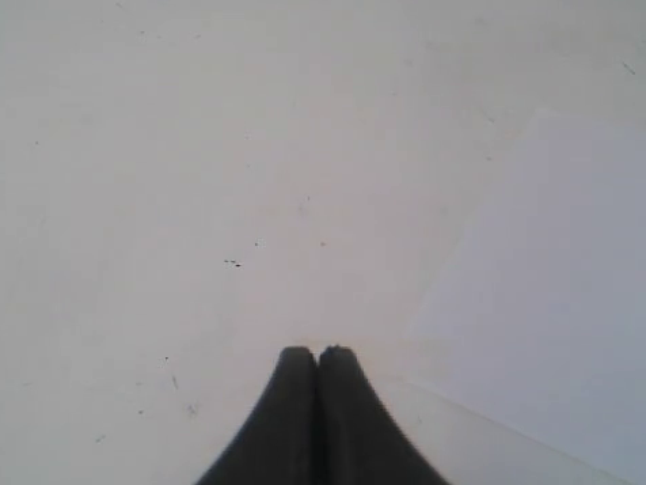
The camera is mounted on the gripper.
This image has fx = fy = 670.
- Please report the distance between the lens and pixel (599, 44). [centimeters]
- About 45.5 centimeters.
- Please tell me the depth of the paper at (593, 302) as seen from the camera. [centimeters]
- Approximately 29.7 centimeters.
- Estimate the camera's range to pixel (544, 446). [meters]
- Its depth is about 0.250 meters.
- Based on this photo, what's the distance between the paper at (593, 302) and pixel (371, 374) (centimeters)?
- About 10.5 centimeters apart.
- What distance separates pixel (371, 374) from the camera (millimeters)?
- Roughly 275 millimeters from the viewpoint.
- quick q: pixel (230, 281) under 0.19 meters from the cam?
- nope
